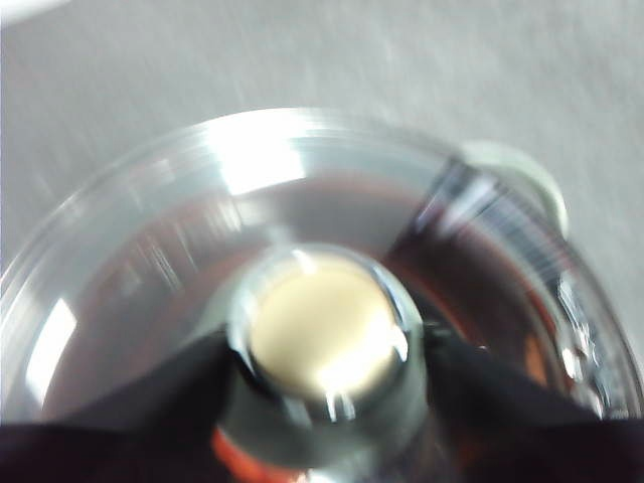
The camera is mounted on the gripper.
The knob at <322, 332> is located 10 mm from the end effector's fingertips.
